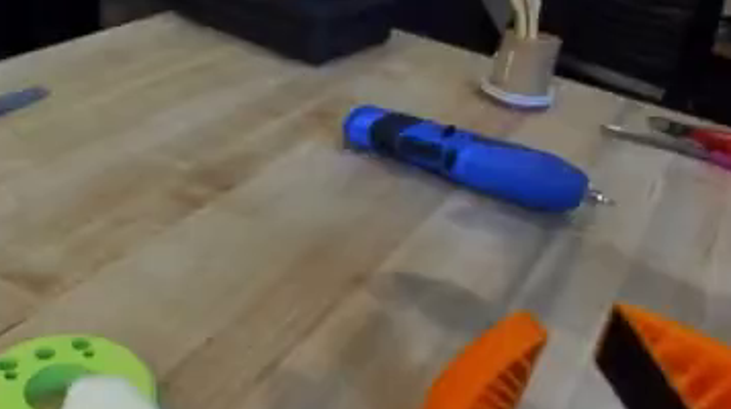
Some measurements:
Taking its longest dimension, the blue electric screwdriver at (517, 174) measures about 9.0 inches.
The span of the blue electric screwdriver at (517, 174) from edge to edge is 1.7 inches.
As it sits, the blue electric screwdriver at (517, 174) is 1.6 inches tall.
